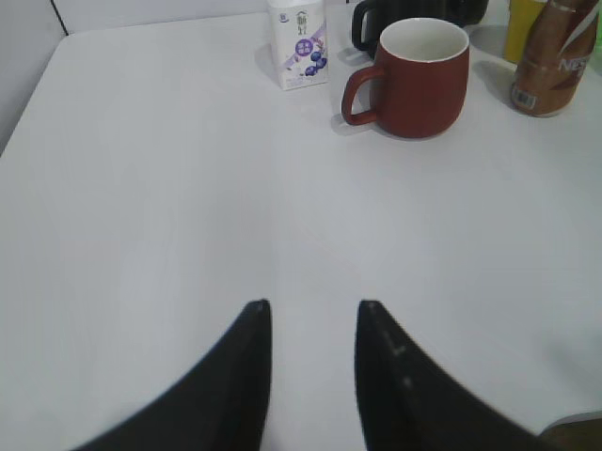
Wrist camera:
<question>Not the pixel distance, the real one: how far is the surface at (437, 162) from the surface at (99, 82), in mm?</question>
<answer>401 mm</answer>
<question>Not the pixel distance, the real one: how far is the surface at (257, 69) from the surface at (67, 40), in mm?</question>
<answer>280 mm</answer>
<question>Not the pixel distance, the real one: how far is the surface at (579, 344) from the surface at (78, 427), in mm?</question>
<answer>320 mm</answer>
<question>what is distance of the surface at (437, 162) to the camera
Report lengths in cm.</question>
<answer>42.4 cm</answer>
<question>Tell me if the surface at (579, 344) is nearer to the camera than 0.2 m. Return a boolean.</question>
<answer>false</answer>
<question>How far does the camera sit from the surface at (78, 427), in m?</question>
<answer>0.286 m</answer>
